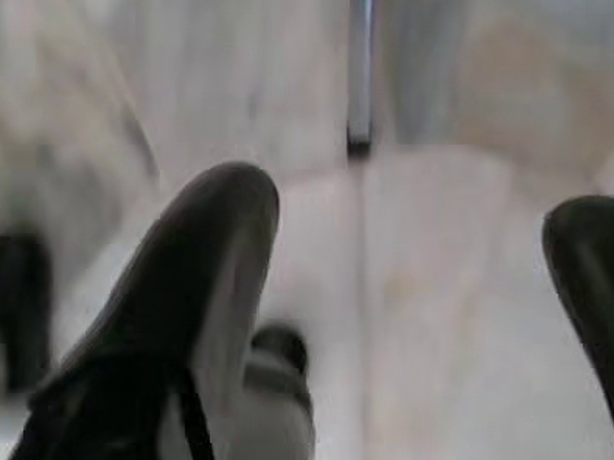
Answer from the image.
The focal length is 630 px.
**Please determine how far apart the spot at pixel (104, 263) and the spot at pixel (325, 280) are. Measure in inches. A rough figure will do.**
Between the spot at pixel (104, 263) and the spot at pixel (325, 280), the distance is 9 in.

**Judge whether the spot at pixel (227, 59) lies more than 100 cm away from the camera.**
No.

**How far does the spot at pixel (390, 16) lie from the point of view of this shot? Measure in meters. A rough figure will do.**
The camera is separated from the spot at pixel (390, 16) by 0.61 m.

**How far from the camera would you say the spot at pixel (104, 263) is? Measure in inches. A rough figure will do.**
The camera sees the spot at pixel (104, 263) at a depth of 25 in.

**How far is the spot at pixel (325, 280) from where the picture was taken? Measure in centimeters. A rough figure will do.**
The distance from the camera to the spot at pixel (325, 280) is 62 cm.

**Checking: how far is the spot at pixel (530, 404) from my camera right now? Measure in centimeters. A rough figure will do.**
In this image, the depth of the spot at pixel (530, 404) is roughly 60 cm.

